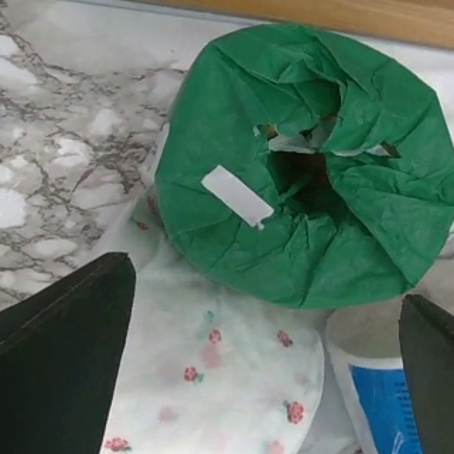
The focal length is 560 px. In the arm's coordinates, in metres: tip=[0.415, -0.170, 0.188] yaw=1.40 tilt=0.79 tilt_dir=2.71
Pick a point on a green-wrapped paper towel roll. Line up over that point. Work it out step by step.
Green-wrapped paper towel roll: pixel (309, 188)
Where the gripper would land: (224, 272)
Error right in the image ≈ 0.036 m
Error up in the image ≈ 0.029 m
Image right, in the arm's axes = (cos(yaw), sin(yaw)) = (cos(1.40), sin(1.40)) = (0.170, 0.985)
Image up, in the arm's axes = (-sin(yaw), cos(yaw)) = (-0.985, 0.170)
Move = error right × image right + error up × image up = 0.036 × (0.170, 0.985) + 0.029 × (-0.985, 0.170) = (-0.022, 0.040) m
New position = tip + move = (0.415, -0.170) + (-0.022, 0.040) = (0.393, -0.130) m
Length of the move = √((-0.022)² + 0.040²) = 0.046 m
Lined up before moving (within 0.02 m)? 0.046 ≥ 0.02, so no
